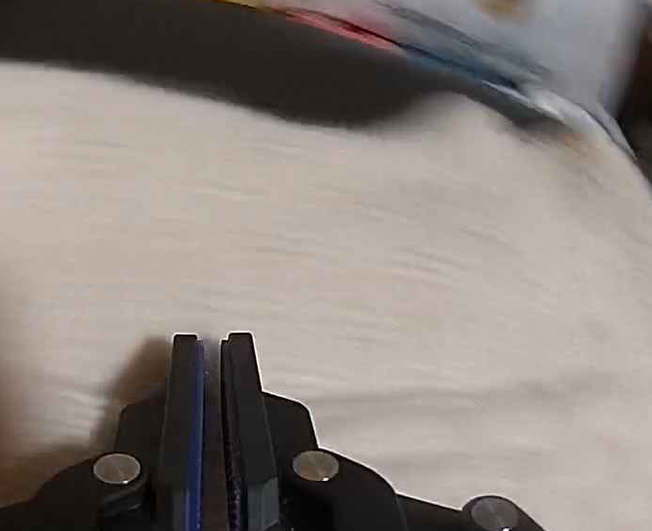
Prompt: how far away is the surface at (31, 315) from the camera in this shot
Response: 4.0 in.

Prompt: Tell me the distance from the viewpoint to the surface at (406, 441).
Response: 5.3 in.

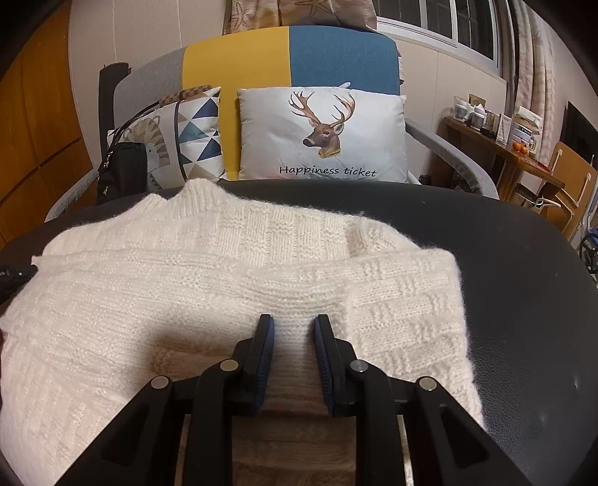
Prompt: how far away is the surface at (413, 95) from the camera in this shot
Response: 29.8 in.

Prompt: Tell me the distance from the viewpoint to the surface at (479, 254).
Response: 6.8 in.

